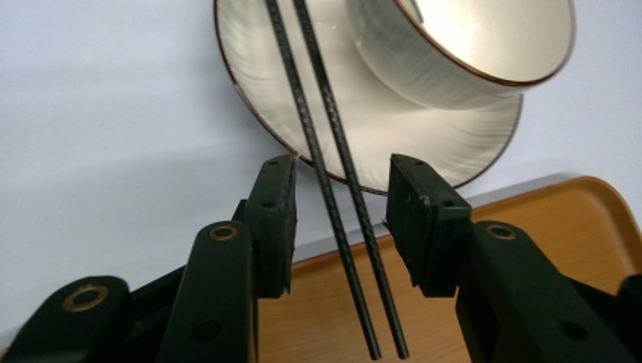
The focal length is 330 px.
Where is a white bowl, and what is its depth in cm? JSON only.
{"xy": [486, 34], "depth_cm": 18.5}
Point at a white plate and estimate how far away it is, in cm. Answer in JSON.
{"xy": [458, 139], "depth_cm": 19.4}
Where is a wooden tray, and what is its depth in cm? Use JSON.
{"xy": [574, 217], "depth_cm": 22.1}
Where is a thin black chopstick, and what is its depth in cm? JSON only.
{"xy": [291, 64], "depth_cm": 14.5}
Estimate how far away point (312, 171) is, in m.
0.17
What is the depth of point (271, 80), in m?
0.17
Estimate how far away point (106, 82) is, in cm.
15.4
